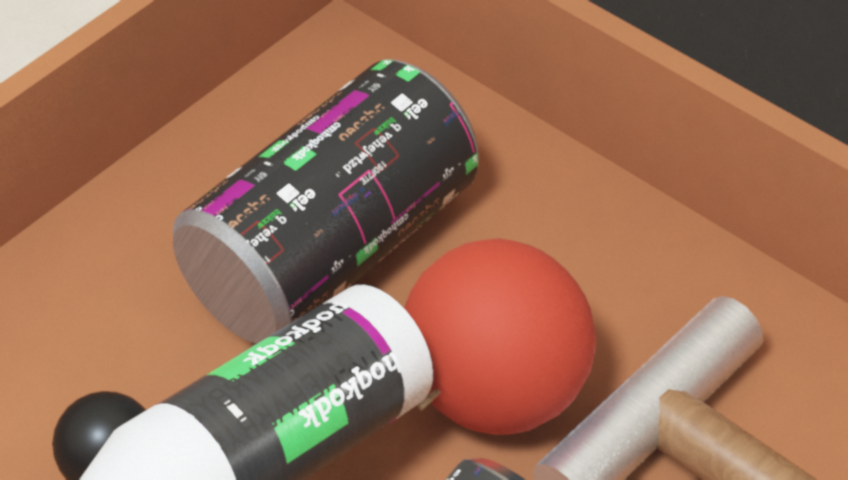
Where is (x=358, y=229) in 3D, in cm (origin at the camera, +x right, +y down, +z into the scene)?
(-2.6, -0.4, 79.4)

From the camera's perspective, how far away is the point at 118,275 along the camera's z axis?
842mm

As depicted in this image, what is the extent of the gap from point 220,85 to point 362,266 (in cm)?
15.5

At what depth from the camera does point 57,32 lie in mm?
1857

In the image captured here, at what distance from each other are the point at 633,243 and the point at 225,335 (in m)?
0.18

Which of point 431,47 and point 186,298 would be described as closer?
point 186,298

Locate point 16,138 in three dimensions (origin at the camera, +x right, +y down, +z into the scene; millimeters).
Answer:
(-169, -42, 825)

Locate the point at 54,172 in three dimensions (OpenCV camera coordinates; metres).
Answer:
(-0.159, -0.029, 0.856)

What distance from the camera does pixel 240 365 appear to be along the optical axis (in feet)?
2.30

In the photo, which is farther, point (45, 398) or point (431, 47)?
point (431, 47)

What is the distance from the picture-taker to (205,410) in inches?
26.78

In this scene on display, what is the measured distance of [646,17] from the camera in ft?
3.90

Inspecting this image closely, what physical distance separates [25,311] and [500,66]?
0.24 m

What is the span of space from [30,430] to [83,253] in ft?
0.31

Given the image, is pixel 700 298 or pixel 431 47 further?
pixel 431 47

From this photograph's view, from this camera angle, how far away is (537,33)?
86.4cm

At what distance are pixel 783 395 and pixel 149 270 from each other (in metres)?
0.27

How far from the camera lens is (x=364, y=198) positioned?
79.5cm

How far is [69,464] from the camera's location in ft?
2.44

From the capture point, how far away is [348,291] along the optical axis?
742mm

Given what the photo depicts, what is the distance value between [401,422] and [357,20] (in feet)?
0.78
